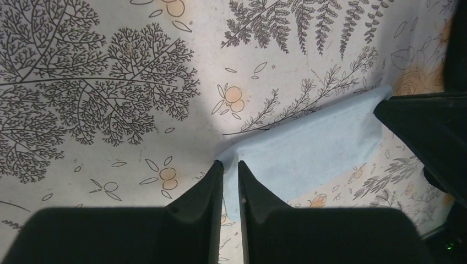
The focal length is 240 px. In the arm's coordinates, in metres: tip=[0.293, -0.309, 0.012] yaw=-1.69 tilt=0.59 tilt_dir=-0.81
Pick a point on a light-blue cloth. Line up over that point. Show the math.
Light-blue cloth: at (300, 153)
Spot straight below the gripper: (228, 160)
Gap right in the picture ≈ 0.056 m
Gap up in the picture ≈ -0.005 m (as if seen from straight overhead; perspective puts the point's pixel above the landing spot)
Picture right, in the arm's axes = (cos(yaw), sin(yaw)) = (cos(-1.69), sin(-1.69)) = (-0.119, -0.993)
Picture up, in the arm's axes = (-sin(yaw), cos(yaw)) = (0.993, -0.119)
Move = gap right × picture right + gap up × picture up = 0.056 × (-0.119, -0.993) + (-0.005) × (0.993, -0.119) = (-0.012, -0.055) m
Goal = tip + move = (0.293, -0.309) + (-0.012, -0.055) = (0.281, -0.364) m
Length of the move = √((-0.012)² + (-0.055)²) = 0.056 m
Lined up to begin with (within 0.02 m)? 0.056 ≥ 0.02, so no
